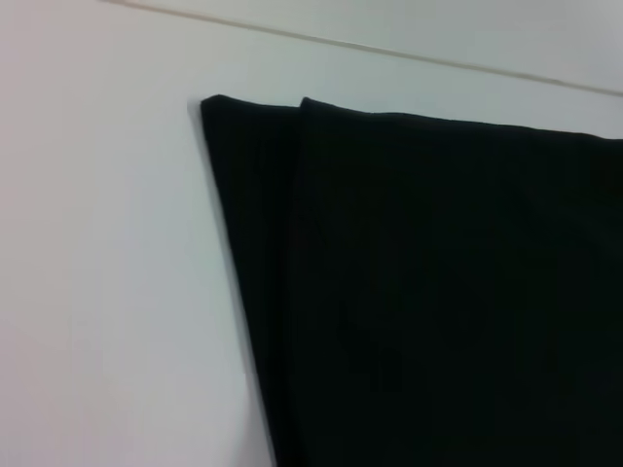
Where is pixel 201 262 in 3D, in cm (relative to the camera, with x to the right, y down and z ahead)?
(-4.1, 1.0, 23.4)

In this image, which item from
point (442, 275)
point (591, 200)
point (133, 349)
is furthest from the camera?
point (591, 200)

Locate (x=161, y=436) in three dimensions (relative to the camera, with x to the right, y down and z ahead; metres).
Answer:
(-0.047, 0.065, 0.194)

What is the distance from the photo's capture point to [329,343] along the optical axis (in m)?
0.227

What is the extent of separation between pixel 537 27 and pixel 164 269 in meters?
0.389

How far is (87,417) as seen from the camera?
0.617ft

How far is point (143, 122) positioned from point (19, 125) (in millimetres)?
49

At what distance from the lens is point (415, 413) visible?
0.228 meters

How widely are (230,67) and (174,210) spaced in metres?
0.097

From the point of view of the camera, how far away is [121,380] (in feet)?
0.650

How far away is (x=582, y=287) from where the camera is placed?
306 millimetres

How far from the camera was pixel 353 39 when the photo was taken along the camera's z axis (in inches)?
14.13

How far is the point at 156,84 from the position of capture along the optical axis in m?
0.277

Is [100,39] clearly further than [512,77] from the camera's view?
No

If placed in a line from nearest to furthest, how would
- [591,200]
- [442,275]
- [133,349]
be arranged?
[133,349] → [442,275] → [591,200]

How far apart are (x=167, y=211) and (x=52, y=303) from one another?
5.9 centimetres

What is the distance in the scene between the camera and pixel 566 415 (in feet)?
0.846

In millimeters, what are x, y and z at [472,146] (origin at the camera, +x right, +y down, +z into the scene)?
(94, -51, 336)

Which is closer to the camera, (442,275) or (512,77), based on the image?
(442,275)

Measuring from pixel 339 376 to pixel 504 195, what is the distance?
6.23 inches

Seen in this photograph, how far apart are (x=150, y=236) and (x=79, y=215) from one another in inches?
1.06

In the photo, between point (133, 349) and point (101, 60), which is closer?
point (133, 349)

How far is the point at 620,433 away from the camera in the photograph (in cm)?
26.4
